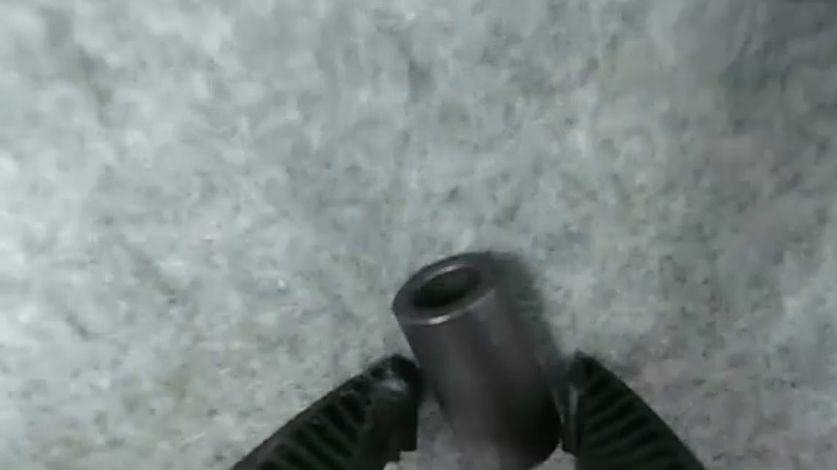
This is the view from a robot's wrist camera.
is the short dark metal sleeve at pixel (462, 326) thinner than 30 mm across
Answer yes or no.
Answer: Yes.
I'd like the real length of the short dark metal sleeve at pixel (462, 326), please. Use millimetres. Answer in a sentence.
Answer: Tip to tip, the short dark metal sleeve at pixel (462, 326) measures about 40 mm.
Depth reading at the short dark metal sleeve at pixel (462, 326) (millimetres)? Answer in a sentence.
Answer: The camera is separated from the short dark metal sleeve at pixel (462, 326) by 100 mm.
